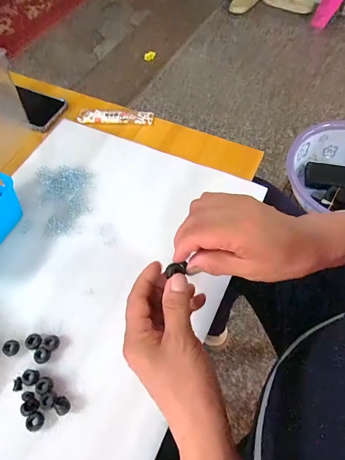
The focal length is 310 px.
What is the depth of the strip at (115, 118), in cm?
54.8
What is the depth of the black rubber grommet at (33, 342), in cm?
36.1
